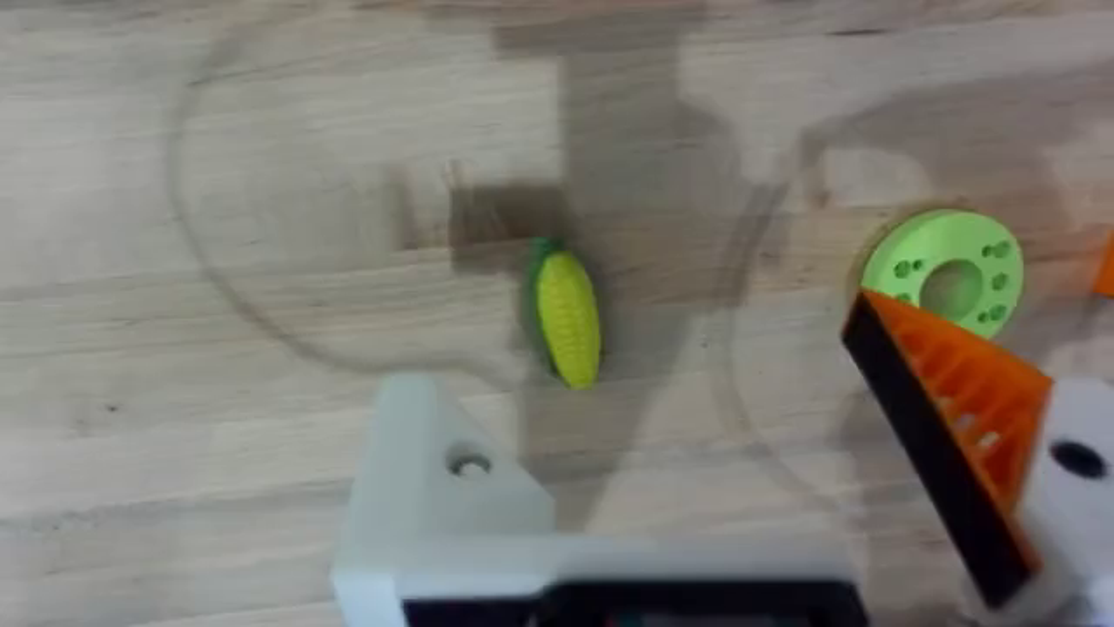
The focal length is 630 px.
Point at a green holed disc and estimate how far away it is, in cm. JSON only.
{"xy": [946, 263], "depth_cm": 36.2}
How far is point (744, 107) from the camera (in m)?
0.34
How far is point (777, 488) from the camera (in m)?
0.40
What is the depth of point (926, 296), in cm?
36.6
